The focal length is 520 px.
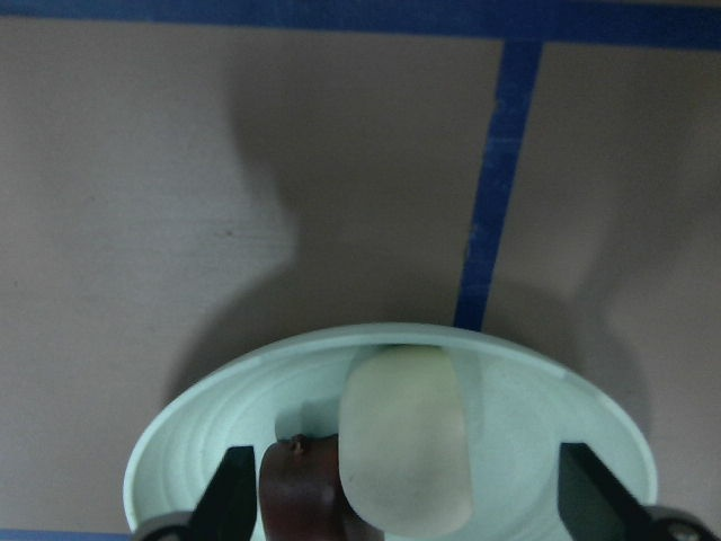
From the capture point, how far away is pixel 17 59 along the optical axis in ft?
0.435

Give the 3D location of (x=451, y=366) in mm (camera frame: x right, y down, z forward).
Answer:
(28, 32, 171)

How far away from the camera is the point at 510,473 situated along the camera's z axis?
0.220 metres

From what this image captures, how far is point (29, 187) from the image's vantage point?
0.499 feet

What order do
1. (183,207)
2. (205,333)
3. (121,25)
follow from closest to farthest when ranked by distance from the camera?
(121,25) < (183,207) < (205,333)

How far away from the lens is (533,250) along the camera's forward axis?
163mm

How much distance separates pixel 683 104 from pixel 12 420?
10.20 inches

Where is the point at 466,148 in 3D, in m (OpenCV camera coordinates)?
(0.028, -0.034, 0.145)

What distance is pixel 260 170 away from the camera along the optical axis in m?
0.149

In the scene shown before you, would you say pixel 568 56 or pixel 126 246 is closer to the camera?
pixel 568 56

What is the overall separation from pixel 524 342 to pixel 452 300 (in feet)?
0.107

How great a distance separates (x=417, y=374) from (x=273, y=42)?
0.103m

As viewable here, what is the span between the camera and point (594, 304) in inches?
6.85

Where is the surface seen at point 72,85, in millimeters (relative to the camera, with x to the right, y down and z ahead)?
(-77, -48, 136)

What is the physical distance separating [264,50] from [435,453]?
0.124 m

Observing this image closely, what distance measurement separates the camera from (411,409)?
15.7 cm

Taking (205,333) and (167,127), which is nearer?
(167,127)

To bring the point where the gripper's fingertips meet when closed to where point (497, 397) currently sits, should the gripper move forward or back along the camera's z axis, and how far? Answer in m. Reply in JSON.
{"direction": "forward", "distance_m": 0.033}

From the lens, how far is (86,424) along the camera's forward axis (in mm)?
209

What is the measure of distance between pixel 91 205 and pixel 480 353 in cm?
13.2

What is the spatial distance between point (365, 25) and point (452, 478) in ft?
0.438

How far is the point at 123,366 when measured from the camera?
191mm

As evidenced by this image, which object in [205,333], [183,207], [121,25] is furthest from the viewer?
[205,333]

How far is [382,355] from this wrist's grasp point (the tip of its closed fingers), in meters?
0.033

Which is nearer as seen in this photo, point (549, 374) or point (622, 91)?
point (622, 91)

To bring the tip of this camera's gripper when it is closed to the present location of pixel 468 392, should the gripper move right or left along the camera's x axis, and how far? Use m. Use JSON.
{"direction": "right", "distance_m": 0.026}

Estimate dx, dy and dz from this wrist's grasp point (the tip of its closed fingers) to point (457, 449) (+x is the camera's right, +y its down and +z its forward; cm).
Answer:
(1.7, -0.3, 0.1)
